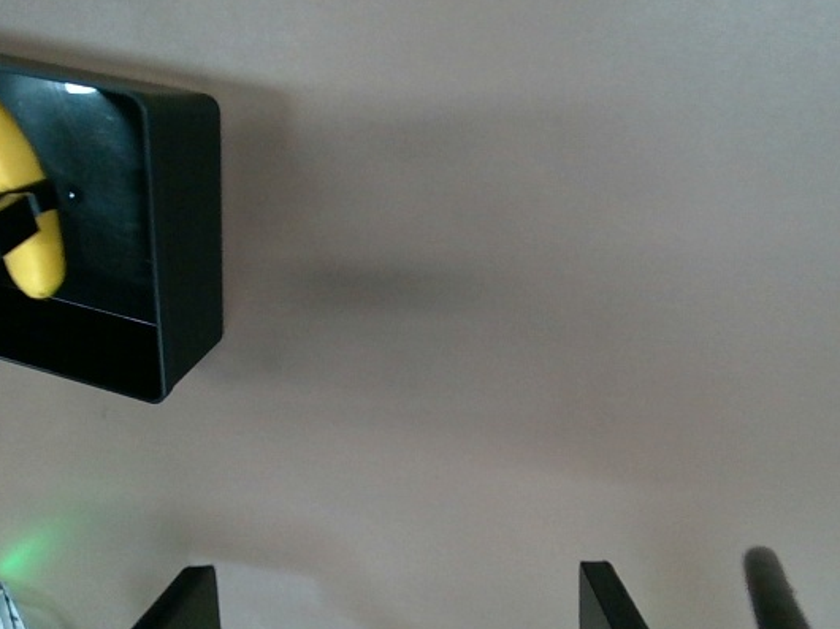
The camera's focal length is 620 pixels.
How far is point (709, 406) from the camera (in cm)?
49.0
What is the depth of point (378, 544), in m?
0.64
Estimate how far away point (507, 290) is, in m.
0.49
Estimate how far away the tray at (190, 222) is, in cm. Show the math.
Actual span ≈ 24.0 cm
Edge pixels: (76, 70), (76, 379)
Span in the image = 379 − 70 = 309 px
Depth = focal length × actual span / span in the image = 620 × 24.0 / 309 = 48.2 cm
